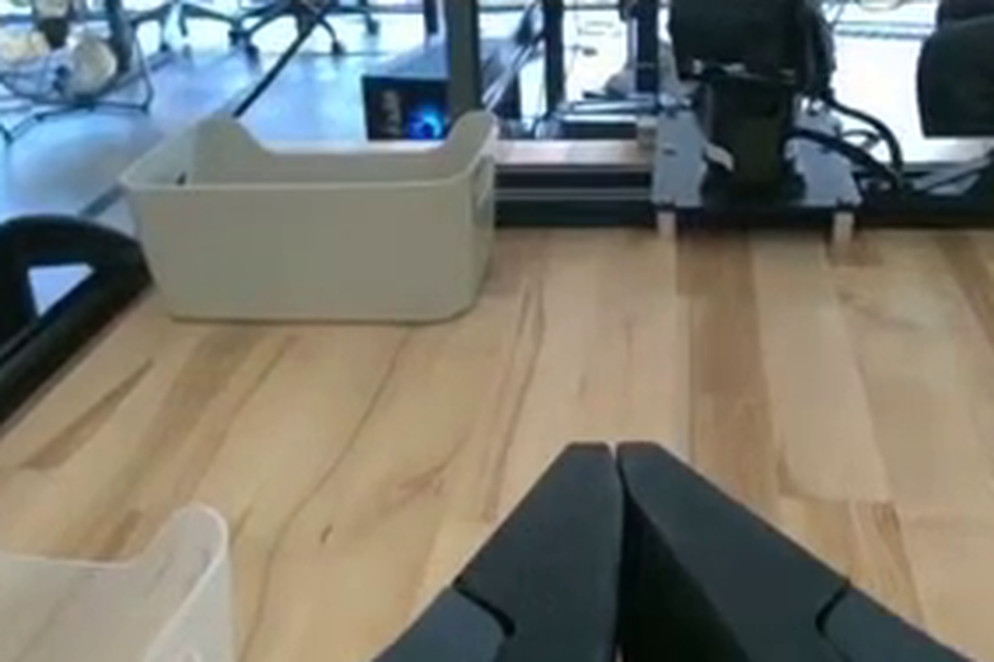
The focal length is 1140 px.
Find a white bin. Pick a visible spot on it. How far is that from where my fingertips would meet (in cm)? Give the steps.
Where the fingertips would meet: pixel (620, 505), depth ≈ 11.0 cm
White bin: pixel (292, 236), depth ≈ 59.9 cm
Forward = object depth − fingertip depth = 59.9 − 11.0 = 48.9 cm
Right of the fingertips ≈ -12.8 cm
Down from the fingertips ≈ -5.6 cm
Straight-line distance = √(forward² + right² + down²) = √(48.9² + (-12.8)² + (-5.6)²) = 50.9 cm
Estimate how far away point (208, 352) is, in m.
0.601
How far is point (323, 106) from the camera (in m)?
3.483
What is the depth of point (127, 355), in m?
0.605
